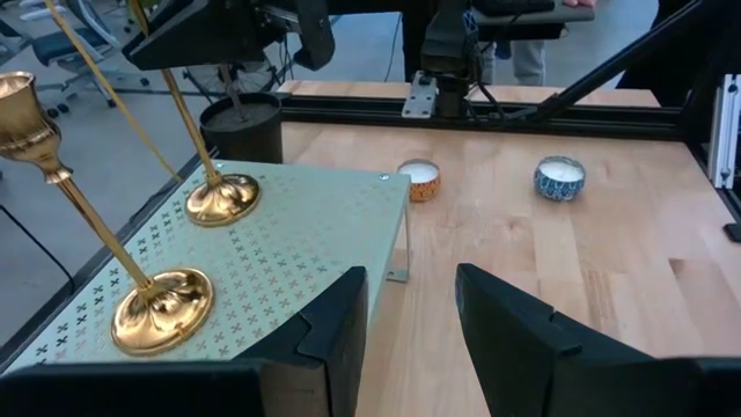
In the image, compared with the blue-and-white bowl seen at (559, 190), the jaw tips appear lower.
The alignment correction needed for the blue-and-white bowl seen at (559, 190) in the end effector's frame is 22.6 centimeters to the right and 8.2 centimeters down.
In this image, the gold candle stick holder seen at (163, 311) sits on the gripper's left.
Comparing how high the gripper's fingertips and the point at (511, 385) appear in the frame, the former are higher.
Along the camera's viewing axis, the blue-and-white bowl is 47.7 centimeters out.
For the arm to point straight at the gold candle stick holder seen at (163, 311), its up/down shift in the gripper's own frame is 8.5 centimeters down.
